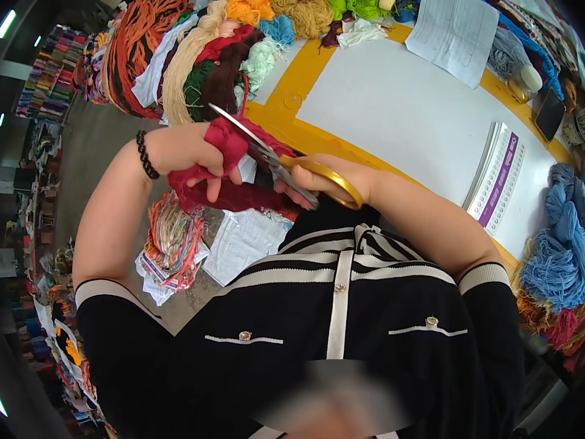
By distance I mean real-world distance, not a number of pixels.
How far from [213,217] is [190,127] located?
3.688ft

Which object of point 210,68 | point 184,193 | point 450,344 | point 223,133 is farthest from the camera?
point 210,68

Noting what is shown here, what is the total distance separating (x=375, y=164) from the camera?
0.412m

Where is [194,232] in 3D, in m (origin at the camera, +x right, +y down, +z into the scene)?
(-0.590, 0.081, 1.275)

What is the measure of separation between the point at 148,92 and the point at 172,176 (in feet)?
2.085

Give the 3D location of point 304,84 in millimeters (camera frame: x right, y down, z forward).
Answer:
(31, -312, 457)

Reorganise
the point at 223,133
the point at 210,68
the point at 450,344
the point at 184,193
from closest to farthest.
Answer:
the point at 450,344
the point at 223,133
the point at 184,193
the point at 210,68

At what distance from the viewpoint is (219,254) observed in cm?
126.0

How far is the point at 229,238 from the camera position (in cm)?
124.3

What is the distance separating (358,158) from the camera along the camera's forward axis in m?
0.421

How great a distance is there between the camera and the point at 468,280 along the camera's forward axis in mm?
212

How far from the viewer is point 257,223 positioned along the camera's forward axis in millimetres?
1201

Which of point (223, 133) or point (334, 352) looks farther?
point (223, 133)

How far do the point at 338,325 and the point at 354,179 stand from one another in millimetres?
172

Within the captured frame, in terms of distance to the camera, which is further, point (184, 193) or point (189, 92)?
point (189, 92)

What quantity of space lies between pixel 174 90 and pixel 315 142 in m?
0.403

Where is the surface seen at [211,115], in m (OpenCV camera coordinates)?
(-0.202, -0.262, 0.501)

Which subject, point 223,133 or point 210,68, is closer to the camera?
point 223,133

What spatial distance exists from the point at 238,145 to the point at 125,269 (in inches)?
9.05

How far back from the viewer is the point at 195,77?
45.6 centimetres

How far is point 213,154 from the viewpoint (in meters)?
0.244

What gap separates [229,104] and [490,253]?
0.585 m

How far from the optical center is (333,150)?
43.3 cm
